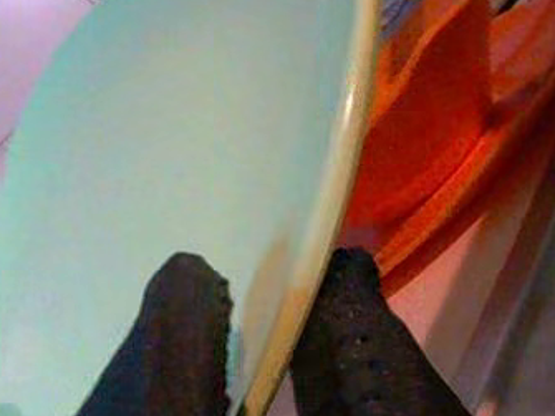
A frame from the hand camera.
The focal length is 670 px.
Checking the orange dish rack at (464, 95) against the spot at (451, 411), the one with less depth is the spot at (451, 411).
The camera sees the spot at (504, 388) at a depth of 0.182 m.
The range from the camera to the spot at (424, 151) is 0.318 m.
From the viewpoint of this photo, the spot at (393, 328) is 0.076 m away.
